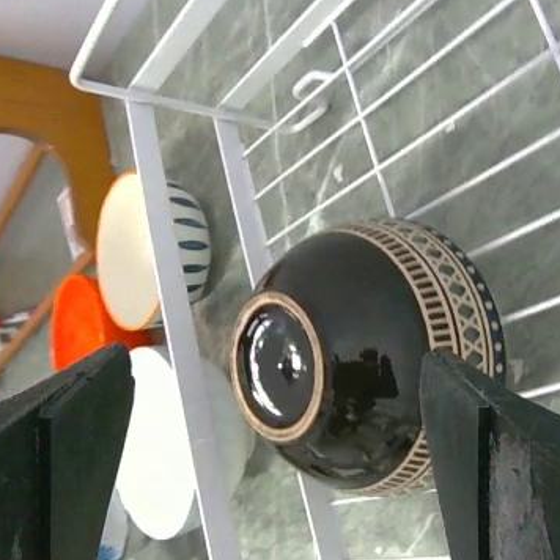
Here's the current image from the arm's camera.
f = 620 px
Is the pixel column number of the white bowl near (x=156, y=483) lower than that of the image's centre column?
Answer:
yes
Assuming x increases rightward, does the orange bowl near (x=84, y=327) have a larger x-coordinate than the image's centre pixel?
Answer:
no
Want the white bowl near (x=156, y=483) closer to the image centre? Push it from which side, left or right?
Answer:
left
